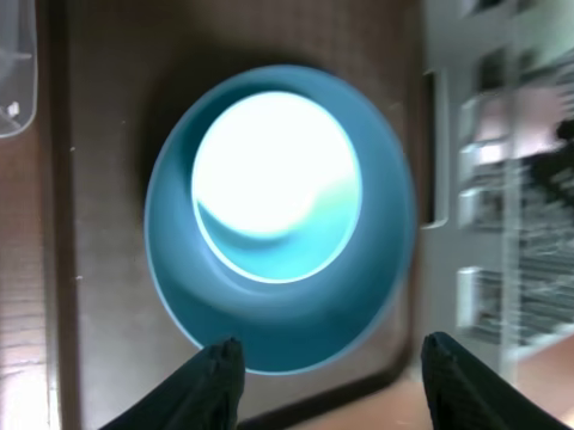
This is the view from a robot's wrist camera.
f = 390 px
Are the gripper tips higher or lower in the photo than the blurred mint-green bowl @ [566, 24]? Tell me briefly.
The gripper tips are lower in the photo.
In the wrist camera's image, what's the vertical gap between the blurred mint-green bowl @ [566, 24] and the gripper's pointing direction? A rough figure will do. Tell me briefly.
Roughly 0.08m up.
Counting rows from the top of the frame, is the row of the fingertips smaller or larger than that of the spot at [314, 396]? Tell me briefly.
The row number is smaller for the fingertips.
